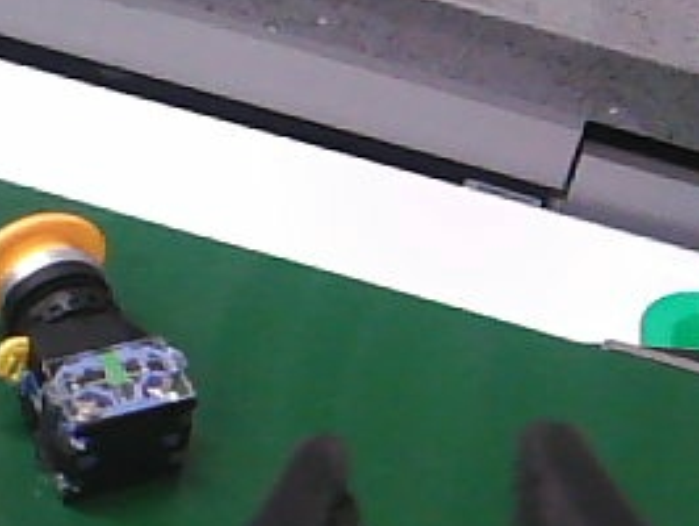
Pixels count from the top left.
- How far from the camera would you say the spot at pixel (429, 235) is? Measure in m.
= 0.579
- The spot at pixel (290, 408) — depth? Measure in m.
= 0.379
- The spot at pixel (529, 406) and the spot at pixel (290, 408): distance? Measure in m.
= 0.074
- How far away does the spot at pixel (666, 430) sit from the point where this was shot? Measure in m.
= 0.401
